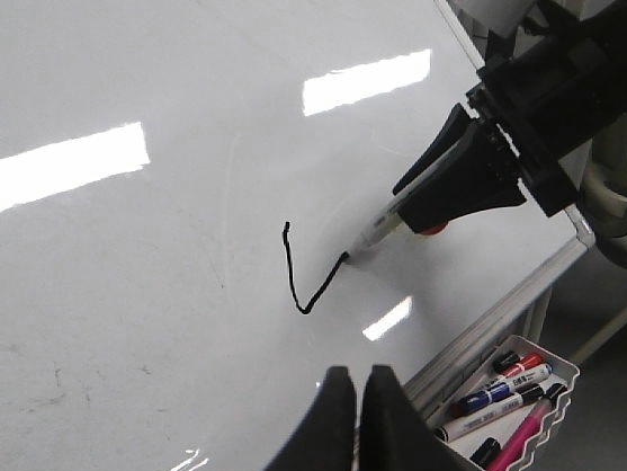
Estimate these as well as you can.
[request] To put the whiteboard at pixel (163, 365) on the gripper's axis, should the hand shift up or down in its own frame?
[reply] Down.
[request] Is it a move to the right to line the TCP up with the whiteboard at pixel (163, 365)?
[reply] No.
